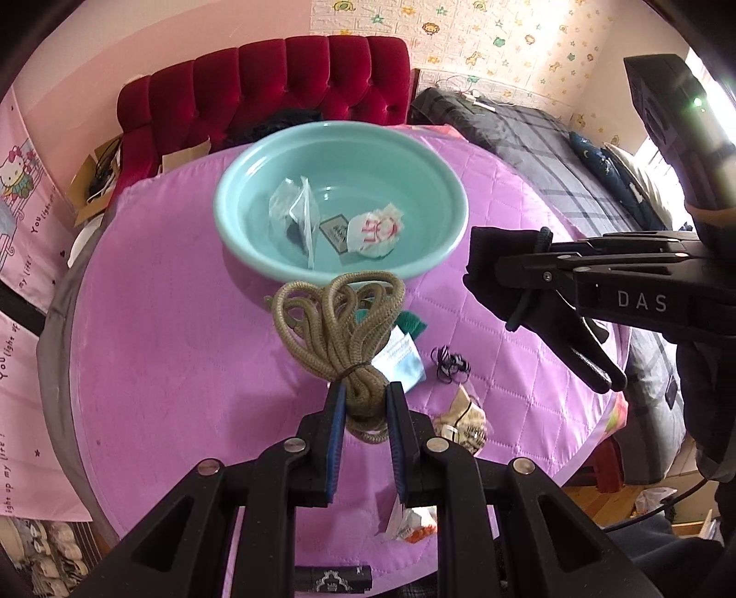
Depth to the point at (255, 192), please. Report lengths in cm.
30 centimeters.
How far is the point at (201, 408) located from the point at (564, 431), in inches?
17 inches.
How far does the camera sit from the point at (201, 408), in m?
0.25 meters.
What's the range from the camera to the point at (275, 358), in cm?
28 centimeters.
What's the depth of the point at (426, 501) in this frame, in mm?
65 millimeters.
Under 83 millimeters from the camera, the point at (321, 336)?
No.
